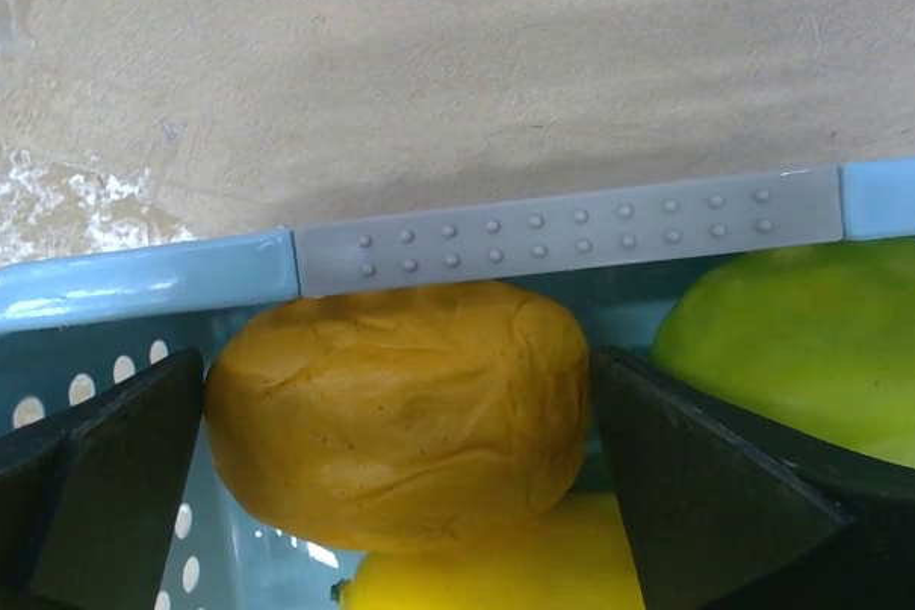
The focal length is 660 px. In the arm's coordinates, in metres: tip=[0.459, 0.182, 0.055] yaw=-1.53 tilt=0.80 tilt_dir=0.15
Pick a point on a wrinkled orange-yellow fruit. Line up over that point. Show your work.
Wrinkled orange-yellow fruit: at (400, 397)
Spot straight below the gripper: (396, 372)
Offset right in the image ≈ 0.003 m
Offset up in the image ≈ -0.002 m
Image right, in the arm's axes = (cos(yaw), sin(yaw)) = (cos(-1.53), sin(-1.53)) = (0.041, -0.999)
Image up, in the arm's axes = (-sin(yaw), cos(yaw)) = (0.999, 0.041)
Move = offset right · image right + offset up · image up = 0.003 · (0.041, -0.999) + (-0.002) · (0.999, 0.041) = (-0.002, -0.003) m
Target = tip + move = (0.459, 0.182) + (-0.002, -0.003) = (0.457, 0.179) m
Length of the move = √((-0.002)² + (-0.003)²) = 0.004 m
Already lined up (within 0.02 m)? 0.004 < 0.02, so yes
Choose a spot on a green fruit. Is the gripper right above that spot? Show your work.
Green fruit: at (862, 338)
Spot straight below the gripper: (396, 372)
Offset right in the image ≈ 0.085 m
Offset up in the image ≈ 0.013 m
Image right, in the arm's axes = (cos(yaw), sin(yaw)) = (cos(-1.53), sin(-1.53)) = (0.041, -0.999)
Image up, in the arm's axes = (-sin(yaw), cos(yaw)) = (0.999, 0.041)
Move = offset right · image right + offset up · image up = 0.085 · (0.041, -0.999) + 0.013 · (0.999, 0.041) = (0.016, -0.084) m
Target = tip + move = (0.459, 0.182) + (0.016, -0.084) = (0.475, 0.098) m
Length of the move = √(0.016² + (-0.084)²) = 0.086 m
Lined up (within 0.02 m)? 0.086 ≥ 0.02, so no
